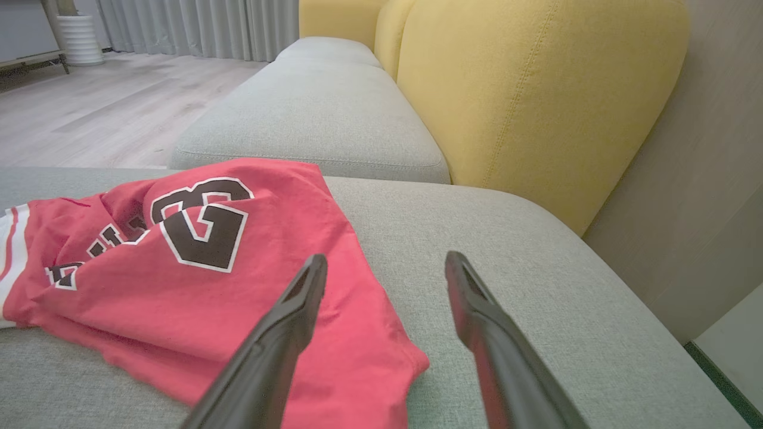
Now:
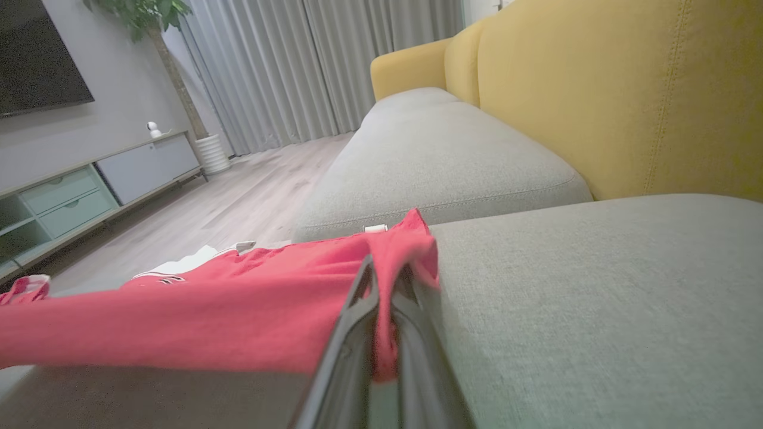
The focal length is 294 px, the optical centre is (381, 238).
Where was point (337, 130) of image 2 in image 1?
[249, 56]
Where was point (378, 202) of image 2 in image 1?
[269, 144]
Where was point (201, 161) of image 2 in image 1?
[63, 45]
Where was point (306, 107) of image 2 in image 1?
[216, 17]
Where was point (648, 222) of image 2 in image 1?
[461, 203]
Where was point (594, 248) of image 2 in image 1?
[416, 213]
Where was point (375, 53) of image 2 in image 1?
out of view
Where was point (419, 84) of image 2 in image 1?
[348, 35]
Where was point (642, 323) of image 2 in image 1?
[419, 261]
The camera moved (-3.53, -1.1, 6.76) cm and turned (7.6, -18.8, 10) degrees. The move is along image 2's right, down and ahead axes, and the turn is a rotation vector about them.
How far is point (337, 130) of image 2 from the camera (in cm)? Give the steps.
Match in image 1: (249, 56)
Lens distortion: small
Corrected for the turn = (249, 56) rotated by (-7.6, 18.8, -10) degrees = (336, 133)
Disparity in y = 133 - 130 = 3 px, too small to triangulate
Depth by eye: about 359.3 cm
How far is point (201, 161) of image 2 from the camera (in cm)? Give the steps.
Match in image 1: (63, 45)
Lens distortion: too large to triangulate
Depth by eye: about 283.0 cm
